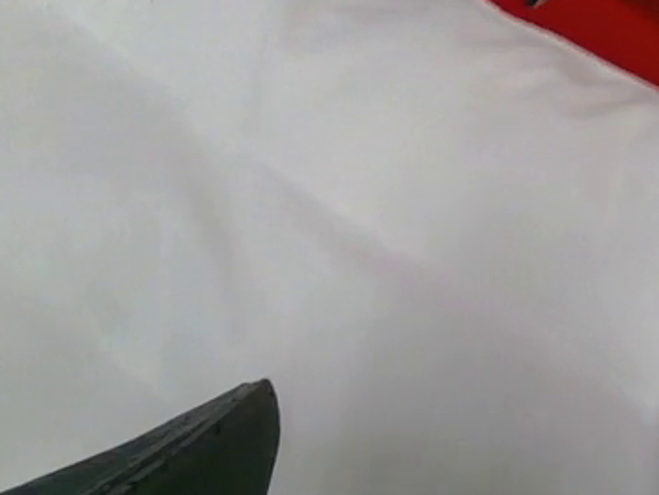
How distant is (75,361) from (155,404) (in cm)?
2.5

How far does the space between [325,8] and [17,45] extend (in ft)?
0.30

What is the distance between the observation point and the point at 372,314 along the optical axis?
0.655 feet

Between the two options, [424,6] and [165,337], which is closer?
[165,337]

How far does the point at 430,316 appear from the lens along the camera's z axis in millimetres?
195

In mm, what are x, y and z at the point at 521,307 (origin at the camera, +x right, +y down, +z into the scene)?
(47, 14, 191)

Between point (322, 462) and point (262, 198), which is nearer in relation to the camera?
point (322, 462)

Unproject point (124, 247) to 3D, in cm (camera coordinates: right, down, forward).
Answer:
(-5.2, 0.0, 22.7)

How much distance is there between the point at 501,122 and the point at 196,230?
0.09 meters

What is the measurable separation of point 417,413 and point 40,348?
9.8cm

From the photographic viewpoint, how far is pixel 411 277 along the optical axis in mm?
202

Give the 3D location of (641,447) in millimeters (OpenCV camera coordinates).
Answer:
(70, 45, 171)

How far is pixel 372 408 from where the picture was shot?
18.9cm

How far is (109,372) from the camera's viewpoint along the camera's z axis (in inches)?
8.42

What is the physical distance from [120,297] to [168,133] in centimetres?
4.9

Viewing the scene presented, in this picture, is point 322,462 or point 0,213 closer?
point 322,462

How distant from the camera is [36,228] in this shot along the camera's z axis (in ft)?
0.77

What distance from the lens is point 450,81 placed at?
0.748ft

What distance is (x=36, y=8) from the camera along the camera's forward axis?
0.884 feet

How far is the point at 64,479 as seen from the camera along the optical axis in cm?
10.1

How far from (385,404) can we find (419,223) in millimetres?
48
